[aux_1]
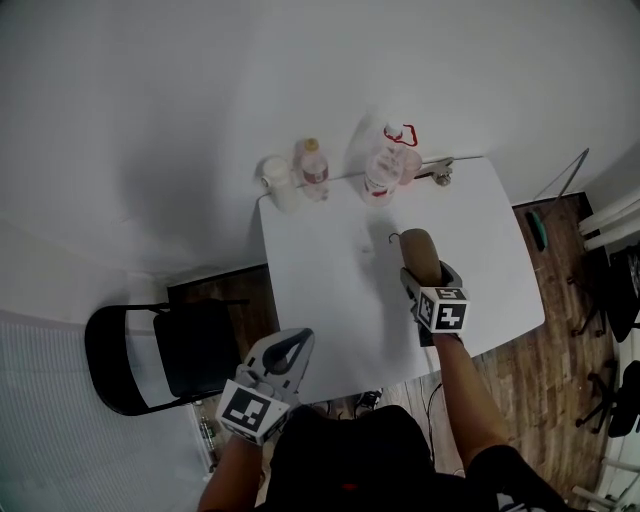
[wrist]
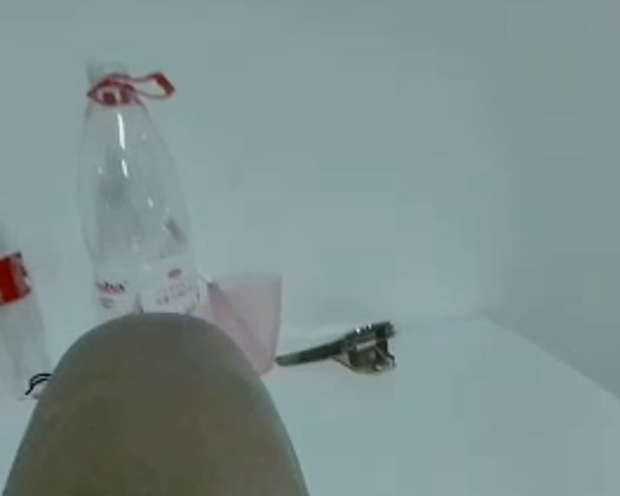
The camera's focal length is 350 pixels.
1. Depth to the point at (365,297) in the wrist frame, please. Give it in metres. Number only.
0.474
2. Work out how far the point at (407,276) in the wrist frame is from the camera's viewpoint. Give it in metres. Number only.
0.490
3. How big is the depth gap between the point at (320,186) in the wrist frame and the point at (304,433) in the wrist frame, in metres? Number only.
0.133
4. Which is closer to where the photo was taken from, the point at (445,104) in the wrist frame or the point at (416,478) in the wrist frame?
point at (416,478) in the wrist frame
